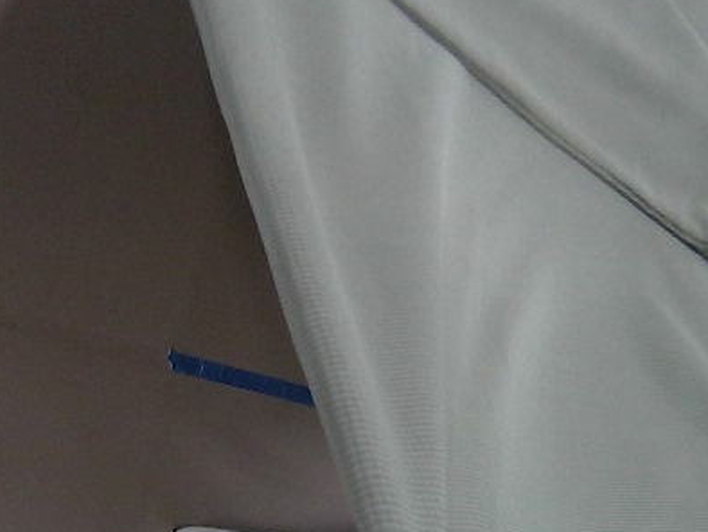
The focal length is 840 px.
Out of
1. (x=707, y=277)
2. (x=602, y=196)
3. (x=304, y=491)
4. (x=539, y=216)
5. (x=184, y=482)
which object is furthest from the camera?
(x=707, y=277)

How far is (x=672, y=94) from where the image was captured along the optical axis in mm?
560

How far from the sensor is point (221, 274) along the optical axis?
0.441 meters

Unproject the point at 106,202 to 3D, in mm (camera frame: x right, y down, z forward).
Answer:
(-120, -31, 412)

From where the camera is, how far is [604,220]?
0.537m

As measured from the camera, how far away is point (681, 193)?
0.578 m

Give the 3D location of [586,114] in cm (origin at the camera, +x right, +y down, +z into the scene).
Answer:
(14.5, -9.4, 52.4)

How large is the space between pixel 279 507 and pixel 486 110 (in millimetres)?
255

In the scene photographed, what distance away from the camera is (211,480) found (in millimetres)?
441

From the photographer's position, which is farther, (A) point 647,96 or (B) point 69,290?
(A) point 647,96

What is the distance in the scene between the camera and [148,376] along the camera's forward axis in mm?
423

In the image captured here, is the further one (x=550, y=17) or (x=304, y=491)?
(x=550, y=17)

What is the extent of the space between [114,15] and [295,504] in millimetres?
272

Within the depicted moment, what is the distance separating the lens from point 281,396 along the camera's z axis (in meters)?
0.456

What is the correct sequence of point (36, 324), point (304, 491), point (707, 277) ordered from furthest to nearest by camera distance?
point (707, 277) → point (304, 491) → point (36, 324)

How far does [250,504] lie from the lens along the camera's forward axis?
1.480 ft

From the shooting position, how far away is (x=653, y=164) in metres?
0.560

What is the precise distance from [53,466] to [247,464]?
10.0 centimetres

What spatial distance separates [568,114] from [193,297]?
0.254m

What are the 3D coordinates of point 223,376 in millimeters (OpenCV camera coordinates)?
(-69, 59, 441)

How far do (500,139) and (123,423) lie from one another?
0.866 feet

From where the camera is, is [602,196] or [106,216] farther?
[602,196]

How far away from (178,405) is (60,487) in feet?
0.227
